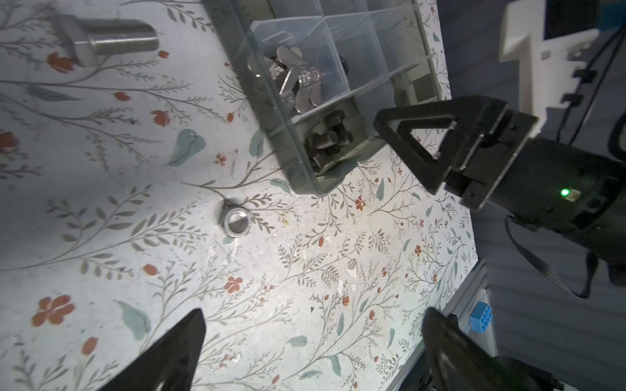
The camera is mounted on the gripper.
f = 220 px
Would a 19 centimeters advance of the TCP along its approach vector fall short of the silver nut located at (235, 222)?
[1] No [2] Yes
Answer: [1]
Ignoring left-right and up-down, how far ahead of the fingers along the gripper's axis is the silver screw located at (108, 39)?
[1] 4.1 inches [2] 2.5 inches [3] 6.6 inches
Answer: [1]
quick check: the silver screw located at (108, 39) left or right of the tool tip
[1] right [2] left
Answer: [2]
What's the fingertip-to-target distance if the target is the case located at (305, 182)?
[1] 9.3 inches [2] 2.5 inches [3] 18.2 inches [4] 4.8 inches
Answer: [4]
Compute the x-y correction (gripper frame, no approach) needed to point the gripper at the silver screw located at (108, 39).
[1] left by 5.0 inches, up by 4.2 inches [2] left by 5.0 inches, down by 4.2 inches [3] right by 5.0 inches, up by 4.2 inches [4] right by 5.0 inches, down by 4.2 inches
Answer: [1]
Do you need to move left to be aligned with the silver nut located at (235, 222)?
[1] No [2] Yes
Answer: [2]
